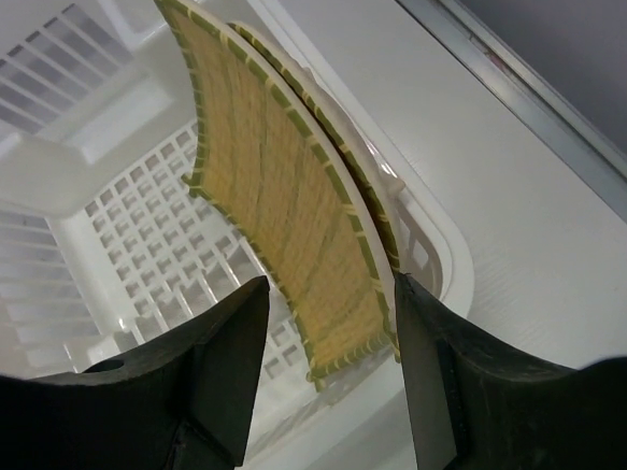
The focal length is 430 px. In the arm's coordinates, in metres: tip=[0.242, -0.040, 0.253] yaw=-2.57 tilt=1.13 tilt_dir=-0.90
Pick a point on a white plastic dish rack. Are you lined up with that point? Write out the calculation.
White plastic dish rack: pixel (113, 258)
Where the gripper would land if lowered straight down: (364, 300)
Gap right in the image ≈ -0.269 m
Gap up in the image ≈ 0.057 m
Image right, in the arm's axes = (cos(yaw), sin(yaw)) = (cos(-2.57), sin(-2.57)) = (-0.841, -0.541)
Image up, in the arm's axes = (-sin(yaw), cos(yaw)) = (0.541, -0.841)
Move = gap right · image right + gap up · image up = -0.269 · (-0.841, -0.541) + 0.057 · (0.541, -0.841) = (0.257, 0.098) m
Goal = tip + move = (0.242, -0.040) + (0.257, 0.098) = (0.499, 0.058) m
Length of the move = √(0.257² + 0.098²) = 0.275 m
Lined up (within 0.02 m)? 0.275 ≥ 0.02, so no
